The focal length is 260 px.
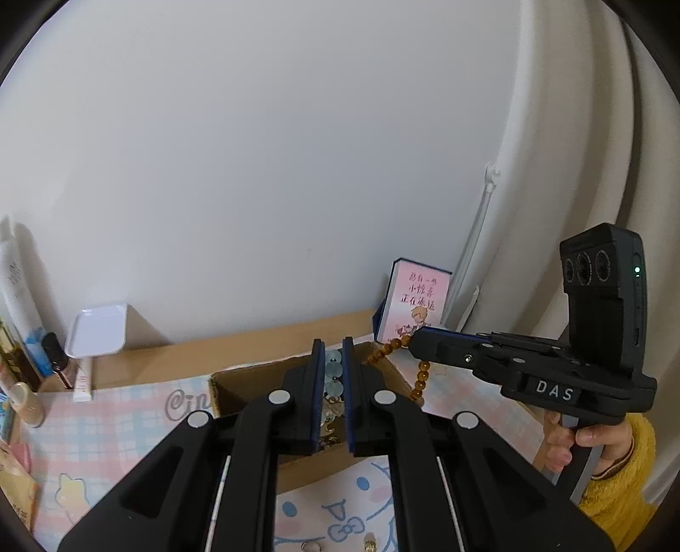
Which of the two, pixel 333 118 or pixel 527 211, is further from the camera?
pixel 527 211

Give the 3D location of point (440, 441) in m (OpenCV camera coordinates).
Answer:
(0.031, 0.047, 0.064)

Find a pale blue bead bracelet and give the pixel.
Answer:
[334, 376]

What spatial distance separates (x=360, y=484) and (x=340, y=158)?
443mm

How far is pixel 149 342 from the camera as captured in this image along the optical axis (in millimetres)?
334

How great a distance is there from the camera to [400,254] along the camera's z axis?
0.557 metres

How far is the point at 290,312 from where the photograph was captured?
47.0cm

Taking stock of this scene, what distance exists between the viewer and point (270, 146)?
0.991ft

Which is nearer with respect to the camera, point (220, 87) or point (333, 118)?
point (220, 87)

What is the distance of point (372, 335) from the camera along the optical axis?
0.489 meters

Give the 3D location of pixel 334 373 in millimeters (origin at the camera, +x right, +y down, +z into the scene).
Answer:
(-1, 43, 121)

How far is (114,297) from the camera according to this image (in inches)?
10.65

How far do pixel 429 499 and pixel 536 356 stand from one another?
107 mm

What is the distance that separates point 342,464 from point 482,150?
0.716 m

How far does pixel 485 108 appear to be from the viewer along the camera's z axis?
0.458 meters

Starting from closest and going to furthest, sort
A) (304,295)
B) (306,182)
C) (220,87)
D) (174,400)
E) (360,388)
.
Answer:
1. (360,388)
2. (220,87)
3. (174,400)
4. (306,182)
5. (304,295)

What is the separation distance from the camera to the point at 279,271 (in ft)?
1.355

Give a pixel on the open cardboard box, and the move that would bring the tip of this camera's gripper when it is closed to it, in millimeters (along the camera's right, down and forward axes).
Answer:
(225,393), offset (-101, 64, 79)

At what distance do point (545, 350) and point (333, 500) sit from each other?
0.253 m
